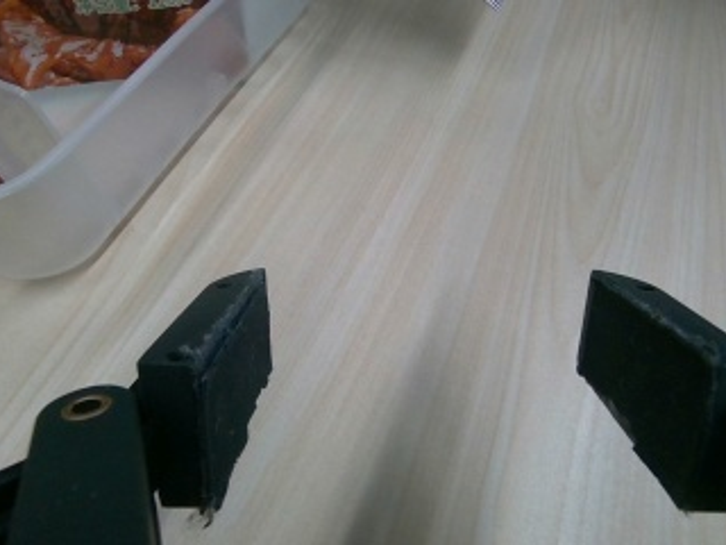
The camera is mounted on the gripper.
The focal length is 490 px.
Input: Please report the distance between the lens and the spot at [348, 502]. Roughly is fine.
Output: 14 cm.
Input: Check whether the bin at [96, 185] lies at a greater depth than the spot at [400, 73]. (Y/N)
Output: N.
Input: Estimate depth: the spot at [470, 51]. Roughly is fine.
Output: 26 cm.
Input: camera to the spot at [545, 309] distance pls
Roughly is fine.
Output: 18 cm.
Input: Which is nearest the camera out of the spot at [12, 42] and the spot at [536, 409]?
Output: The spot at [536, 409].
